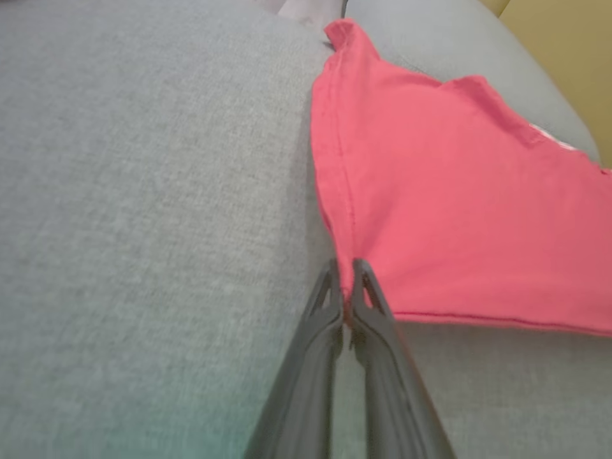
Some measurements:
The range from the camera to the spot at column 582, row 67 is 77 centimetres.
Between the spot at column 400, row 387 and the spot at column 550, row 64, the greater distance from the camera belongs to the spot at column 550, row 64.
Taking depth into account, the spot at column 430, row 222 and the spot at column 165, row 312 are 14 centimetres apart.
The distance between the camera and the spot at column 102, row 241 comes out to 13 centimetres.
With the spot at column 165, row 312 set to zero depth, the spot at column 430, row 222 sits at 5 centimetres.
